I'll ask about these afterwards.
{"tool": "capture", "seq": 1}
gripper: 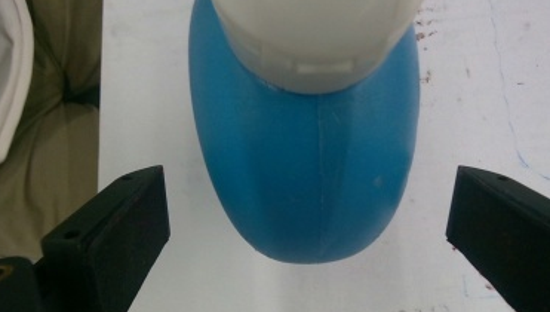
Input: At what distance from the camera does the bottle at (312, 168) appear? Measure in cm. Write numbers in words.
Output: six centimetres
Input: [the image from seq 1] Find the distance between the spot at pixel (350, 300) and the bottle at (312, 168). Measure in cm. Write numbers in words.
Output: eighteen centimetres
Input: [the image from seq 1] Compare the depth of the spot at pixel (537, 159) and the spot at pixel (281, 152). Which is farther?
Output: the spot at pixel (537, 159)
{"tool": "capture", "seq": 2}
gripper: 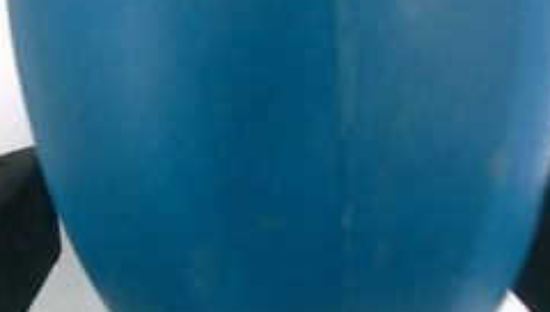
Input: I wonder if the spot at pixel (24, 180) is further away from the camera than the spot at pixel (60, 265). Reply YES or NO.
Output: NO
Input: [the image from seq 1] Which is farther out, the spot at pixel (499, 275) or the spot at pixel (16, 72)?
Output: the spot at pixel (16, 72)
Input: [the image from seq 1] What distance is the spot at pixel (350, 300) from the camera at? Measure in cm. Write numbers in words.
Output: twenty-one centimetres
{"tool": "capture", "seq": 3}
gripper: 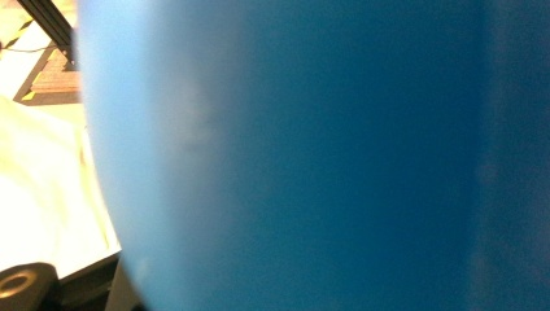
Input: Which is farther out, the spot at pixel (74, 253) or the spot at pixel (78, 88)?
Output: the spot at pixel (78, 88)
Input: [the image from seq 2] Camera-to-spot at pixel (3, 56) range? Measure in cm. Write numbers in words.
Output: twenty-one centimetres
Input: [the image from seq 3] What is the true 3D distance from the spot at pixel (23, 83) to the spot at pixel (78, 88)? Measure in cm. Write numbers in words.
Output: thirty-two centimetres
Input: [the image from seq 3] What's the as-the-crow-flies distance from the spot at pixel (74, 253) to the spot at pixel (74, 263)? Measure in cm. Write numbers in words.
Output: one centimetre
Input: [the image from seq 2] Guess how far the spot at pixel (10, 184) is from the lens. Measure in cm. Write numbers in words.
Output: eight centimetres
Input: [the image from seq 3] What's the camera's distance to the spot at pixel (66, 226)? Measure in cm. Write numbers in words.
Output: thirty-one centimetres
